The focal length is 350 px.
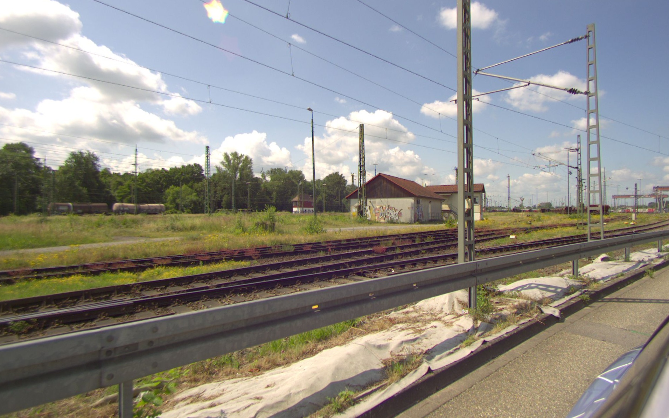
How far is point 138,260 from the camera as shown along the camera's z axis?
11.8m

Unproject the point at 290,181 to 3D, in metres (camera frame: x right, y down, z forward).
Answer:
(-6.36, -3.82, 50.11)

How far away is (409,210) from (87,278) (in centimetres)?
3924

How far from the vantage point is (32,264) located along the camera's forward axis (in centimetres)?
1078

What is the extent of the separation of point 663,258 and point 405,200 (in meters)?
35.2

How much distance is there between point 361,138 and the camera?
44734mm

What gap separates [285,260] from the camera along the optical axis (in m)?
12.6

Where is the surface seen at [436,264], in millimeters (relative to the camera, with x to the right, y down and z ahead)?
(3393, 1785, 11609)

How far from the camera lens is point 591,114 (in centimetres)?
1123

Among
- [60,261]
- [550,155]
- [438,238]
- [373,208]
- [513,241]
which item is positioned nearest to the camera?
[60,261]

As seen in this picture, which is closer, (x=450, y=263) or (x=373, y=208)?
(x=450, y=263)

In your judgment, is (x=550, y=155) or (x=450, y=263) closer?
(x=450, y=263)

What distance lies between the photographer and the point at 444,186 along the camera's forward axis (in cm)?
6239

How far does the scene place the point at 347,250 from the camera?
15623mm

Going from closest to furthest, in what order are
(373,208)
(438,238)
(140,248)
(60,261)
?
(60,261) < (140,248) < (438,238) < (373,208)

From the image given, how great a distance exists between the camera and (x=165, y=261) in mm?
11266

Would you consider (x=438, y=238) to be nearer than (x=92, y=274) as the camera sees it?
No

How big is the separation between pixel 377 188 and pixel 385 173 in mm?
2586

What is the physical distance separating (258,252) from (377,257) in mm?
4908

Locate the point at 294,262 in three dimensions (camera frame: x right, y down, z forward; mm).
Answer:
(-1310, 1695, 11369)

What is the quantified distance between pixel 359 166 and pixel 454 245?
93.1 feet

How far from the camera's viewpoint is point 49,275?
909cm

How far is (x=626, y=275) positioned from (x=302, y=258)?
9.31 metres
